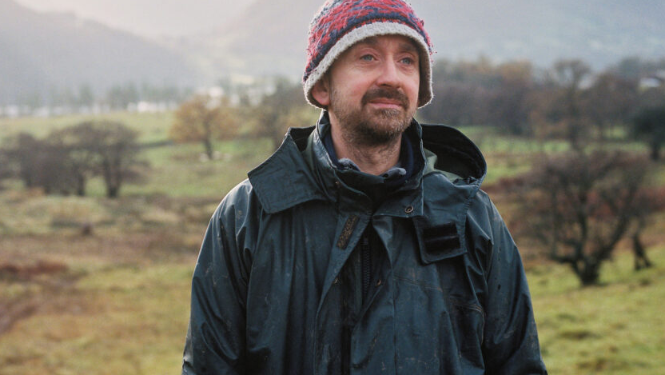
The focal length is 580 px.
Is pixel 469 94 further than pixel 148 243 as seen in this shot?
Yes

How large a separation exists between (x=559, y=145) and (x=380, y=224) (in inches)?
2557

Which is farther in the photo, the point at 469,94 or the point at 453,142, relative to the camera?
the point at 469,94

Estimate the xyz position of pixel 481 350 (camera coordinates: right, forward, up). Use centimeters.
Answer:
(71, 276, -77)

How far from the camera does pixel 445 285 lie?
264cm

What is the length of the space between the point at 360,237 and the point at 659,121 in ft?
195

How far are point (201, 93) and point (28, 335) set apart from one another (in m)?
52.8

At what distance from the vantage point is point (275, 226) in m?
2.62

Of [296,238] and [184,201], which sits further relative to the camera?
[184,201]

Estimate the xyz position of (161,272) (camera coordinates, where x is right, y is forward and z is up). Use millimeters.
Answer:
(-9359, 32313, -4640)

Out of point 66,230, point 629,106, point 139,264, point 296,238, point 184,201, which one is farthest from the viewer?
point 629,106

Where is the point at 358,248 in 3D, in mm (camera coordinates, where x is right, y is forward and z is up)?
(117, 2604, -271)

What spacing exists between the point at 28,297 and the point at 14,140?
3368 centimetres

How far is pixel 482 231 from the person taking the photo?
265 centimetres

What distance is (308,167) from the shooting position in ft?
9.02

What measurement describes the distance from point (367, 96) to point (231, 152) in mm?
62588

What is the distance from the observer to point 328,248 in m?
2.62

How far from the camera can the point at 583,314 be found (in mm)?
21937

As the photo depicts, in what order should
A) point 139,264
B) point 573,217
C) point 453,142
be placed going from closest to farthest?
point 453,142, point 573,217, point 139,264

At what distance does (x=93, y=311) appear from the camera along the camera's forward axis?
26.7 meters

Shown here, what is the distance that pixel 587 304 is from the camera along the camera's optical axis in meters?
23.6

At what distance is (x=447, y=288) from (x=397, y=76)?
1.00 m

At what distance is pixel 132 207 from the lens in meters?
48.3
